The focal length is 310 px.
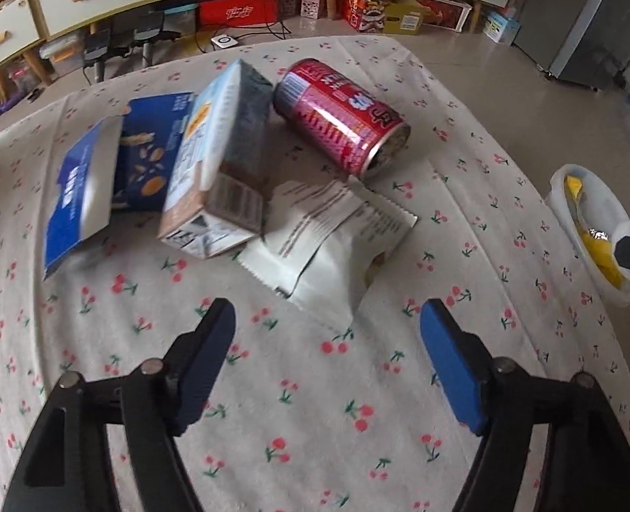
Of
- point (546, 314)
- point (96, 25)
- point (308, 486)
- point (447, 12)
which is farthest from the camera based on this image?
point (447, 12)

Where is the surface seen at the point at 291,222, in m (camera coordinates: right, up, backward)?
(-0.012, 0.017, -0.154)

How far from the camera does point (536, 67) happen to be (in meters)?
1.05

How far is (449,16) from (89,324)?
1543 millimetres

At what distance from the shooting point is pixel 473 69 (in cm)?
88.6

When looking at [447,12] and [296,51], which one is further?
[447,12]

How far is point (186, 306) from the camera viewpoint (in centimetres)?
15.8

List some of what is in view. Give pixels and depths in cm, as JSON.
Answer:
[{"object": "cherry-print tablecloth", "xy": [288, 411], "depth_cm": 14.2}, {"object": "bin", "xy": [591, 230], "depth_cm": 26.0}, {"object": "blue box", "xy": [107, 170], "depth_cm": 14.3}, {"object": "red can", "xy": [339, 120], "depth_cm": 16.8}, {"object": "white snack wrapper", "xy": [330, 240], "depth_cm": 14.8}, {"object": "milk carton", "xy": [219, 170], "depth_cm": 13.3}]

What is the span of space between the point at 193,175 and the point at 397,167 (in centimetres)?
14.1

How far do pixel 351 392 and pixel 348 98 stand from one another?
16.5 cm

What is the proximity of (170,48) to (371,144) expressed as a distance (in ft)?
3.22

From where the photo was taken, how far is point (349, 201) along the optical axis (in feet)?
0.56

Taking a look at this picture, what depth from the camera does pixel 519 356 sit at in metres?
0.16

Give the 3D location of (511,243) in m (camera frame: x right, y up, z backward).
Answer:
(0.143, 0.006, -0.194)

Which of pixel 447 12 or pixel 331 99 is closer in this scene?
pixel 331 99

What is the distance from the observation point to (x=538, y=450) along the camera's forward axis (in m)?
0.13

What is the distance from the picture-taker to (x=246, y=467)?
0.416 ft

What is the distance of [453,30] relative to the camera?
3.407ft
